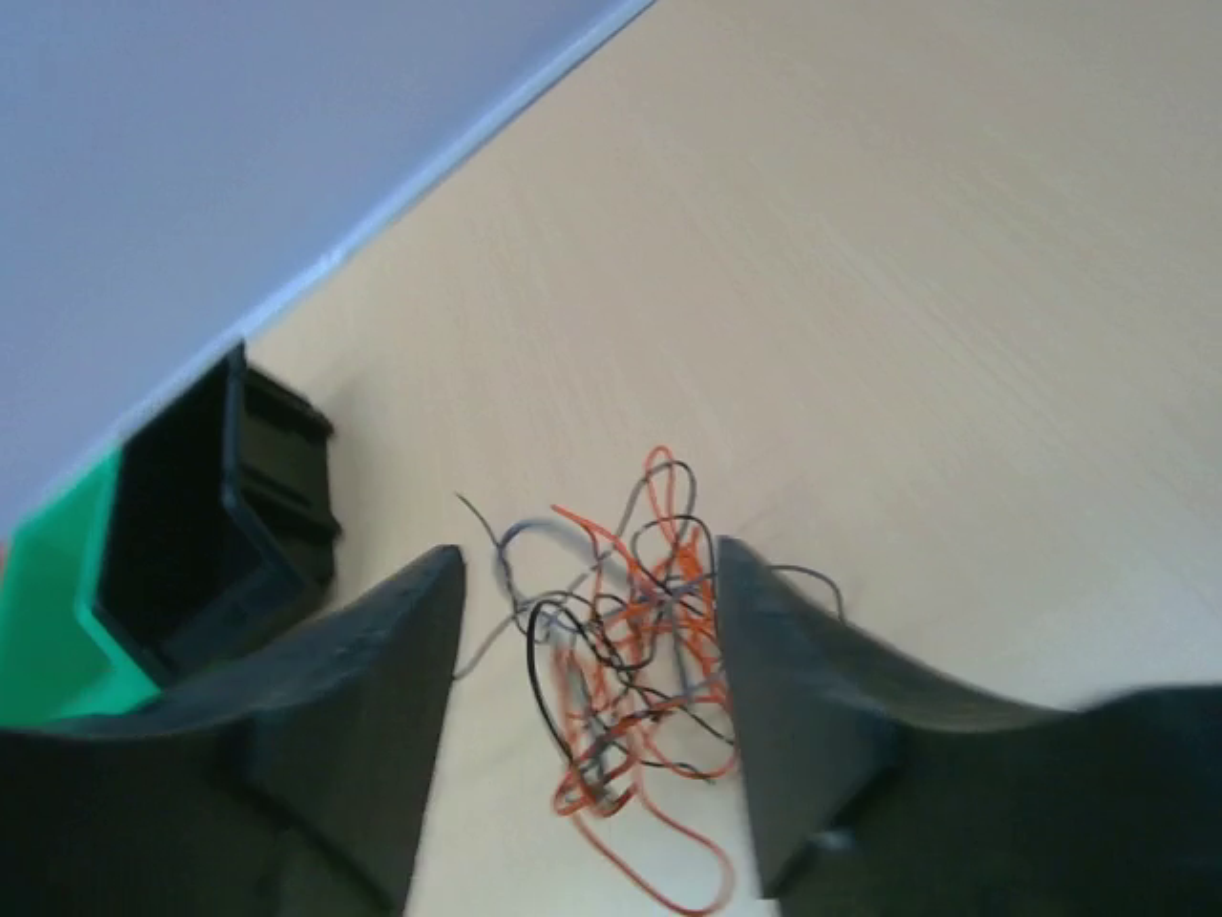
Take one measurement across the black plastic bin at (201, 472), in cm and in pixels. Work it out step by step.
Physical size ~ 17.3 cm
Edge pixels: (107, 626), (332, 428)
Size in pixels = sqrt((332 - 107)**2 + (626 - 428)**2) = 300 px
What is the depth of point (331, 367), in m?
0.557
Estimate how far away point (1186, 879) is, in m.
0.032
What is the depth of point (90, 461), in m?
0.741
